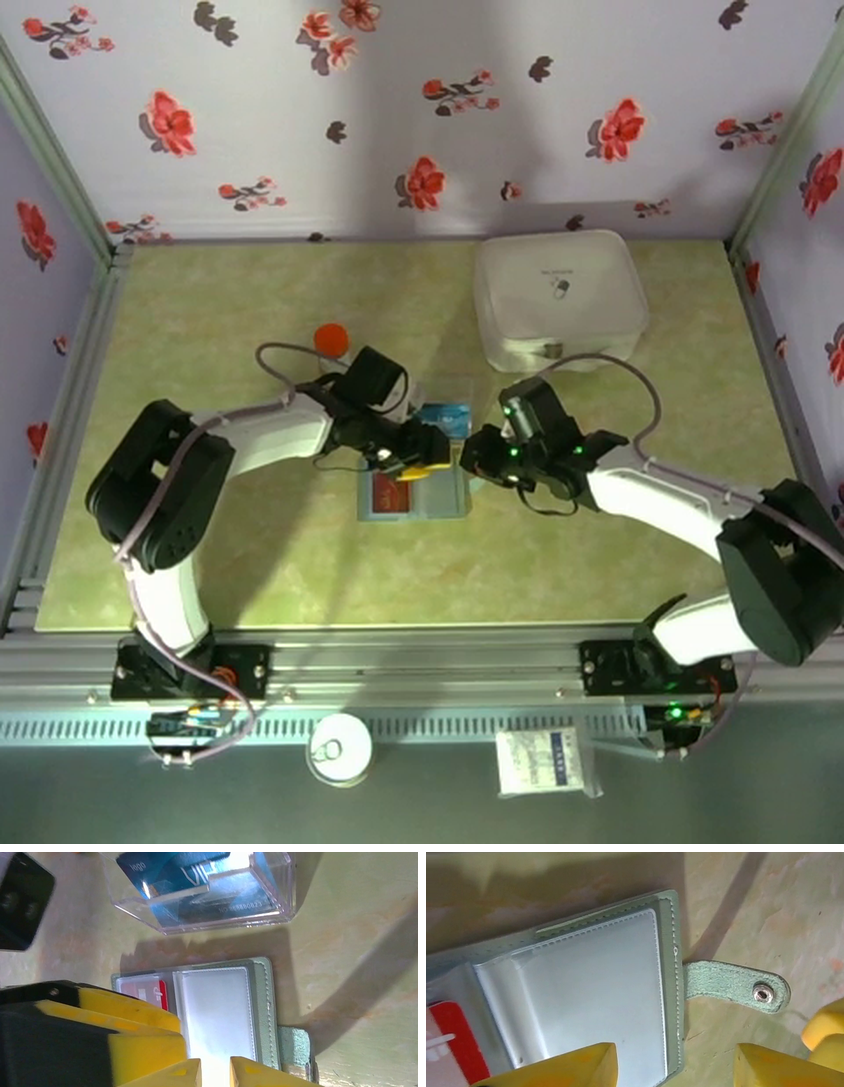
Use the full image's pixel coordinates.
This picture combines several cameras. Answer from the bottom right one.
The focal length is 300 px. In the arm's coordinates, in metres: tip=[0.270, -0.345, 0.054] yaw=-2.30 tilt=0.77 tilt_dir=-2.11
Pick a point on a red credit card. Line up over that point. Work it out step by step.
Red credit card: at (451, 1045)
Spot straight below the gripper: (618, 998)
Offset right in the image: about -0.053 m
Offset up in the image: about 0.009 m, after correcting for the viewing angle (in raw pixels, the point is below the landing spot)
Image right, in the arm's axes = (cos(yaw), sin(yaw)) = (cos(-2.30), sin(-2.30)) = (-0.666, -0.746)
Image up, in the arm's axes = (-sin(yaw), cos(yaw)) = (0.746, -0.666)
Move = offset right * image right + offset up * image up = -0.053 * (-0.666, -0.746) + 0.009 * (0.746, -0.666) = (0.042, 0.034) m
Target = tip + move = (0.270, -0.345) + (0.042, 0.034) = (0.312, -0.311) m
Distance to move = sqrt(0.042^2 + 0.034^2) = 0.054 m
Lined up already (within 0.02 m)? 0.054 >= 0.02, so no
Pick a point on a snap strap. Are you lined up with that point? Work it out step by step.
Snap strap: at (736, 986)
Spot straight below the gripper: (618, 998)
Offset right in the image: about 0.053 m
Offset up in the image: about -0.007 m, after correcting for the viewing angle (in raw pixels, the point is above the landing spot)
Image right, in the arm's axes = (cos(yaw), sin(yaw)) = (cos(-2.30), sin(-2.30)) = (-0.666, -0.746)
Image up, in the arm's axes = (-sin(yaw), cos(yaw)) = (0.746, -0.666)
Move = offset right * image right + offset up * image up = 0.053 * (-0.666, -0.746) + (-0.007) * (0.746, -0.666) = (-0.041, -0.035) m
Target = tip + move = (0.270, -0.345) + (-0.041, -0.035) = (0.229, -0.380) m
Distance to move = sqrt((-0.041)^2 + (-0.035)^2) = 0.054 m
Lined up (within 0.02 m)? 0.054 >= 0.02, so no
